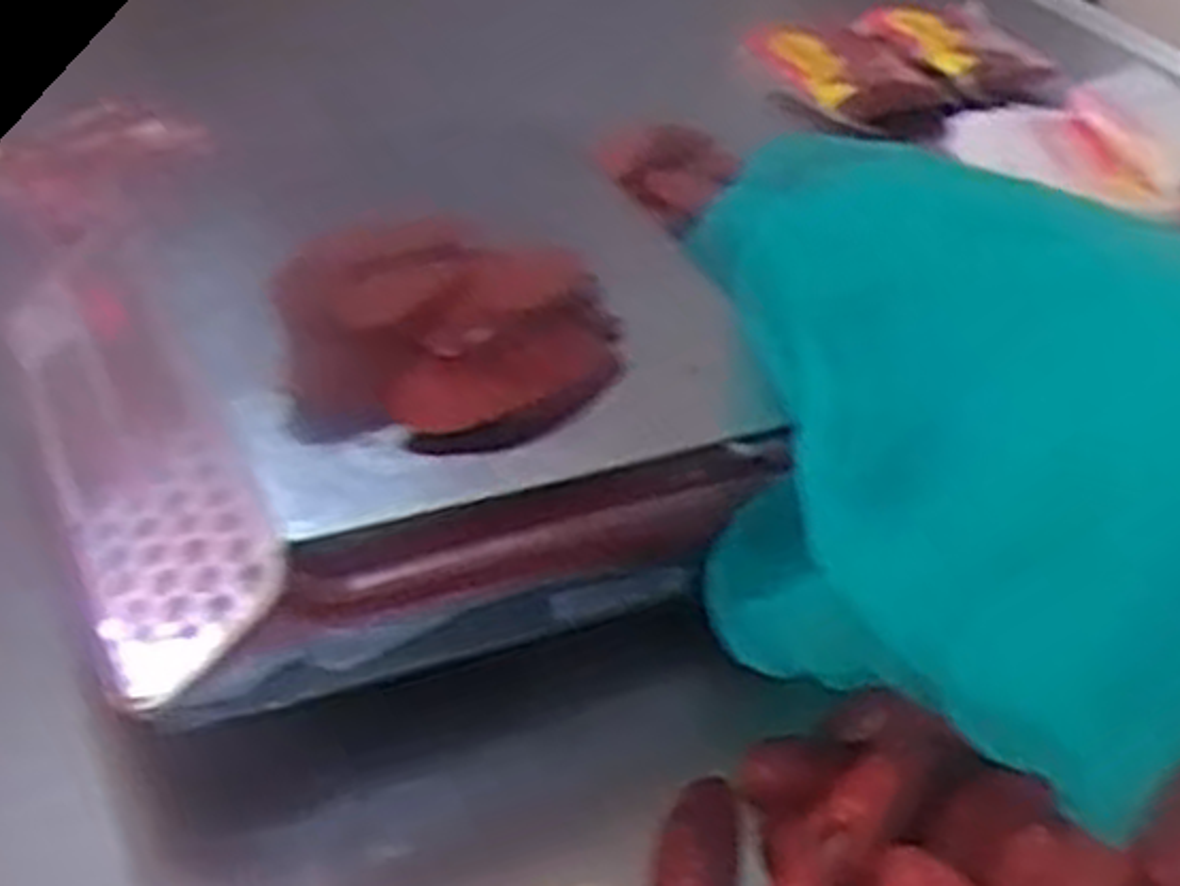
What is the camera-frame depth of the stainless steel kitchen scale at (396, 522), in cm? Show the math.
Edges: (67, 538), (740, 343)
Physical size across the view ~ 32.5 cm
Size in the image = sqrt((740 - 67)**2 + (538 - 343)**2) = 701 px
Focal length ~ 1600 px
Depth = focal length * physical size / size in the image = 1600 * 32.5 / 701 = 74.2 cm
